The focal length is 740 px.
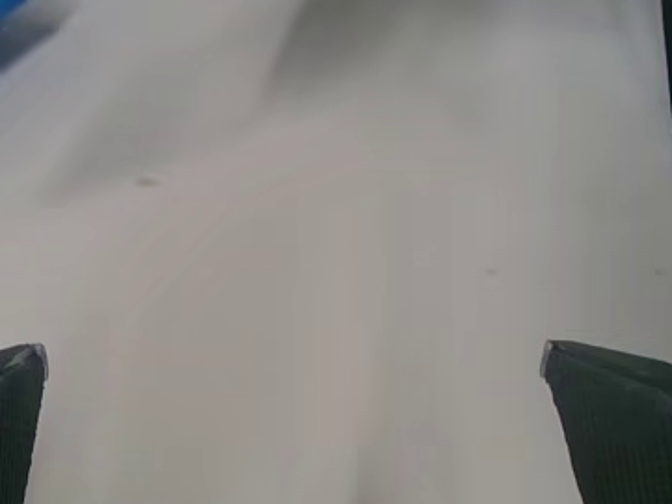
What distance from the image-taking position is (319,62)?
275 millimetres

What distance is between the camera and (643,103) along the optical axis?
29.6 cm

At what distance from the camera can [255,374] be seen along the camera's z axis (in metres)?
0.177

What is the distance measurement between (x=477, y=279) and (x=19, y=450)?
5.94 inches

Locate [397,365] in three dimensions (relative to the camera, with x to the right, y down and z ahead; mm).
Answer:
(15, 29, 187)

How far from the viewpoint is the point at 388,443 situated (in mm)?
171

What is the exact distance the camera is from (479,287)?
212 mm

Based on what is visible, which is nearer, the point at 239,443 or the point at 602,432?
the point at 602,432

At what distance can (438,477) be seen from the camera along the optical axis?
16.7 cm

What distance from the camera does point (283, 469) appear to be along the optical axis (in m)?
0.161

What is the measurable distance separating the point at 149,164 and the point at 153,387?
82 mm

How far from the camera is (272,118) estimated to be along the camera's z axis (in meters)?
0.249

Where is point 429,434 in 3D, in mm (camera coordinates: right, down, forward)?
(22, 43, 175)

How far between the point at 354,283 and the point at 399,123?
0.256ft

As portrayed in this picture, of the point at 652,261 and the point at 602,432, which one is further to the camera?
the point at 652,261

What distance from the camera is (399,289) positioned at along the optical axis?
20.6cm

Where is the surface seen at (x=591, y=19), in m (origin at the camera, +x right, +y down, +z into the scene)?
(0.107, -0.098, 0.333)

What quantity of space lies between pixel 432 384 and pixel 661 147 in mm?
146

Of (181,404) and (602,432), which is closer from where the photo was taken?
(602,432)

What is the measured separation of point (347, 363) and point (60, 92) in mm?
136

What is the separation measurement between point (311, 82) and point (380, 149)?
0.040m

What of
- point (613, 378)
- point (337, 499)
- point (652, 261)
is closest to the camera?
point (613, 378)

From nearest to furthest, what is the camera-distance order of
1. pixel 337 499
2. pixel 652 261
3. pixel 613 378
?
pixel 613 378, pixel 337 499, pixel 652 261
